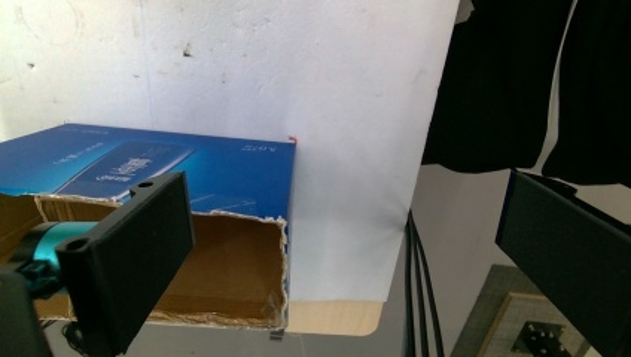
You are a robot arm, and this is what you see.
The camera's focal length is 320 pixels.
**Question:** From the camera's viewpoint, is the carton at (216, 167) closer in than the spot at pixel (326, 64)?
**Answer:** Yes.

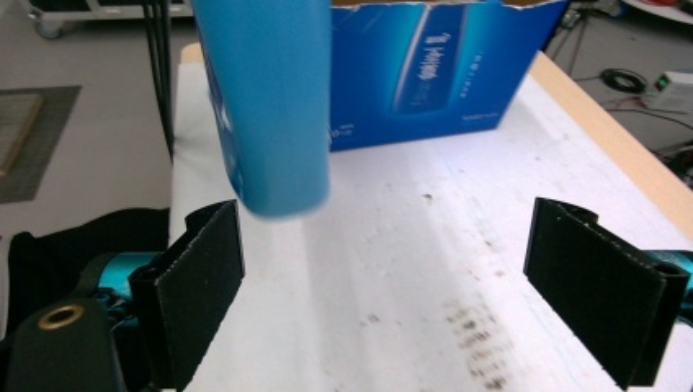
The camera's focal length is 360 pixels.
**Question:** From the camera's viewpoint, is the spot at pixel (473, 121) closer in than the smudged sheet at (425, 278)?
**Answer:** No.

